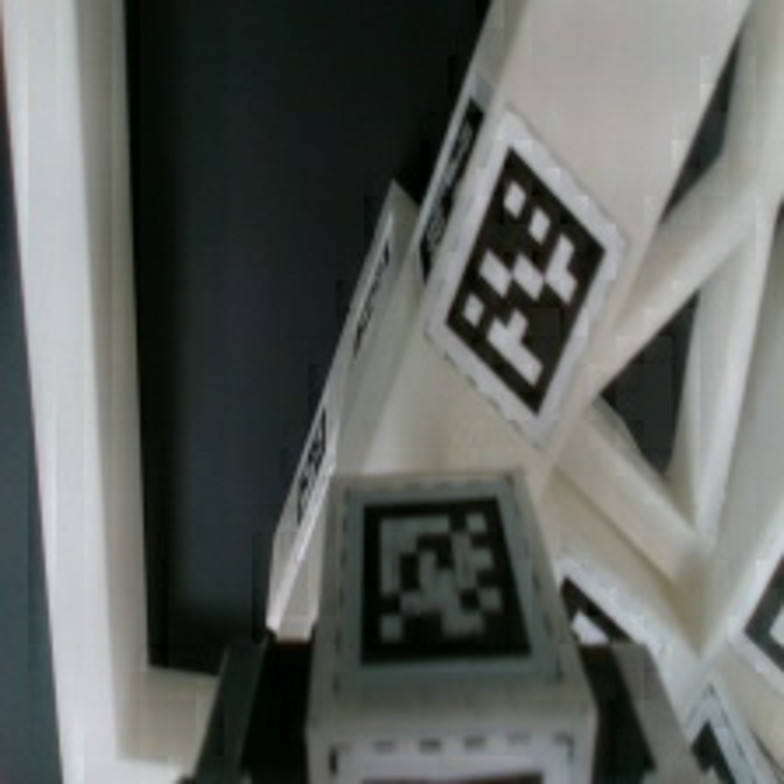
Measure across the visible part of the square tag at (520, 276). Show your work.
Actual size ≈ 2.8 cm
Edge pixels: (448, 248), (598, 308)
Size in the image = √((598 - 448)² + (308 - 248)²) = 162 px
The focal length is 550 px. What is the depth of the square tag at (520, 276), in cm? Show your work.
Depth = focal length × actual size / size in the image = 550 × 2.8 / 162 = 9.5 cm
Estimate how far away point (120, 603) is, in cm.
20.8
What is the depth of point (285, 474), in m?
0.212
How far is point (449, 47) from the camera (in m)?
0.179
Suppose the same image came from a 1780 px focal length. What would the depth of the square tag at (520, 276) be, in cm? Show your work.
Depth = focal length × actual size / size in the image = 1780 × 2.8 / 162 = 30.8 cm
